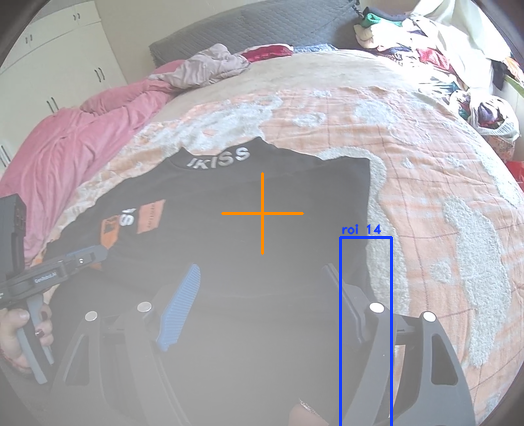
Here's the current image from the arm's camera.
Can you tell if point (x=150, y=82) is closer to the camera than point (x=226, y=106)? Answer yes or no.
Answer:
No
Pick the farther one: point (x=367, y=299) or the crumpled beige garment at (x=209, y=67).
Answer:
The crumpled beige garment at (x=209, y=67)
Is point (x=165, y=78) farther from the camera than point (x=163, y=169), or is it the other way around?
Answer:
Point (x=165, y=78)
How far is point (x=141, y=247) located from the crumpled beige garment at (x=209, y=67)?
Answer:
About 104.4 cm
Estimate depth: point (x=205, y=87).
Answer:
About 89.6 cm
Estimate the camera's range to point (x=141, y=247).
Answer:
About 20.1 cm
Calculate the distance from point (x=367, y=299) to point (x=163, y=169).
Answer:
About 31.3 cm
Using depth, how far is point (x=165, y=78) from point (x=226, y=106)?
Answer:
About 74.4 cm
